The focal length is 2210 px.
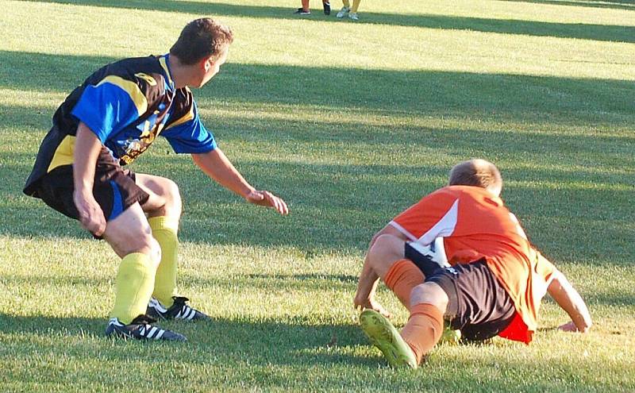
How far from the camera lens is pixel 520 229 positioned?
10.1 meters

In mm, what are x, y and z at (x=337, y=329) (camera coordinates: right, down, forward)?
(94, 613, 10227)

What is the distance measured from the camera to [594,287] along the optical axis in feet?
42.0

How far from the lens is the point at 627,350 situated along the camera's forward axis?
10109mm

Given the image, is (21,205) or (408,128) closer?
(21,205)

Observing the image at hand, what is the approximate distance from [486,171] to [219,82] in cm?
1968

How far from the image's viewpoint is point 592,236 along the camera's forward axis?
15.5m

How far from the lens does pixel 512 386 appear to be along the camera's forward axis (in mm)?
8617

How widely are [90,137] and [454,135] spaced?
587 inches

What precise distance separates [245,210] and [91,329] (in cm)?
614

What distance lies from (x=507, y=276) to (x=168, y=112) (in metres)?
1.68

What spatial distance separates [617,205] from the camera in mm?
17703

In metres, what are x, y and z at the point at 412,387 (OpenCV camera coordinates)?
(0.36, 0.72, 8.39)

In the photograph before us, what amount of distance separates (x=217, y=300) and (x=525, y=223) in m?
5.30

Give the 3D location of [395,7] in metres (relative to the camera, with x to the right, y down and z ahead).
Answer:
(2.32, -5.60, 65.56)

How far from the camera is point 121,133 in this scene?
31.2ft

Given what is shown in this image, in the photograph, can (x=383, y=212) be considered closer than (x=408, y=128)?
Yes

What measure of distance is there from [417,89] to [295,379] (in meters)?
22.6

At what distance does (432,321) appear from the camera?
357 inches

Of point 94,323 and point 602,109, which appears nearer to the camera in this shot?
point 94,323

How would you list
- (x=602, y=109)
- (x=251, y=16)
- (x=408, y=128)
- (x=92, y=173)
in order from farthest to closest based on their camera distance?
(x=251, y=16) → (x=602, y=109) → (x=408, y=128) → (x=92, y=173)

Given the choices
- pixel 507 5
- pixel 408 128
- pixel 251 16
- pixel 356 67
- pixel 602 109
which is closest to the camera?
pixel 408 128

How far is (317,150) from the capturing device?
68.3 ft
